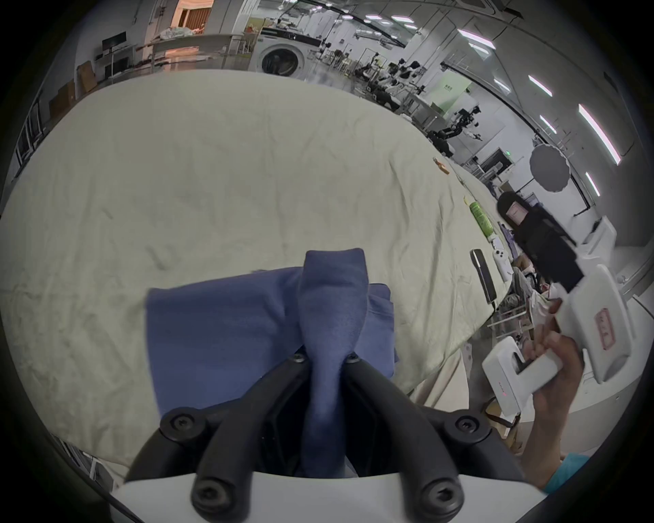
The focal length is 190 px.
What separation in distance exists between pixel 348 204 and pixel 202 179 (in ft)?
0.761

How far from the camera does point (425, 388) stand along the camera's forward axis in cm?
28.3

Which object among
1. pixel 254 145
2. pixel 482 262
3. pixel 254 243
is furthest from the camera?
pixel 482 262

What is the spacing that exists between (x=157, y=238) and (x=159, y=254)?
0.074ft

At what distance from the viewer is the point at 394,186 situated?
1.350 feet

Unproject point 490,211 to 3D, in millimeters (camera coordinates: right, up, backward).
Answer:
(1579, 484, -1387)

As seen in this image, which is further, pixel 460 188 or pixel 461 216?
pixel 460 188

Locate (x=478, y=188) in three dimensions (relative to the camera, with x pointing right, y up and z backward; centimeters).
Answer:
(171.5, 83.7, -164.1)

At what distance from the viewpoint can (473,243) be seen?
19.23 inches

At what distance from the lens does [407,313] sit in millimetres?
262

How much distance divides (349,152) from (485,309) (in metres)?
0.515

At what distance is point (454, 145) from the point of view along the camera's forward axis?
3532 mm

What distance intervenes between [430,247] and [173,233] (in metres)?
0.434

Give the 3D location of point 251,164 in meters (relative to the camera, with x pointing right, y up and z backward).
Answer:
(-0.120, 0.155, -0.267)

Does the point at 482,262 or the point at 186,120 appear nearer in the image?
the point at 186,120

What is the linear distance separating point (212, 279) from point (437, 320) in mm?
335

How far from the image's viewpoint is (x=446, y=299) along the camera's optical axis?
0.314m

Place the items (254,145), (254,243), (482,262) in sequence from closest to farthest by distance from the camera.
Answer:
(254,243), (254,145), (482,262)

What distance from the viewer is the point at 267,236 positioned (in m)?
0.226

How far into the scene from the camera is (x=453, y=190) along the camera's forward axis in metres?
0.639

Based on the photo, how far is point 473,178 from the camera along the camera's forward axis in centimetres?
178.7

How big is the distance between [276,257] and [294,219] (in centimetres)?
6.4
